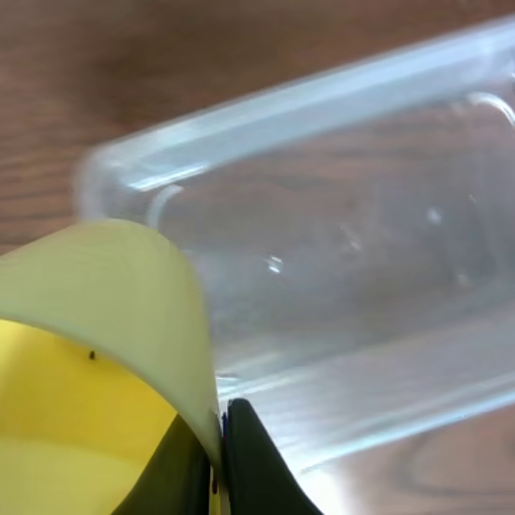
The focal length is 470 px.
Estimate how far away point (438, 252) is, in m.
0.335
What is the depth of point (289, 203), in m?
0.328
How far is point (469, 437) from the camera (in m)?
0.346
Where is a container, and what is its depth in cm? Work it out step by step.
Location: (405, 205)
Opposite edges: (353, 64), (467, 415)
Span in the image = sqrt((467 - 353)^2 + (415 - 64)^2) = 369 px
Real span ≈ 26.9 cm
Distance from the camera = focal length * real span / span in the image = 470 * 26.9 / 369 = 34.3 cm
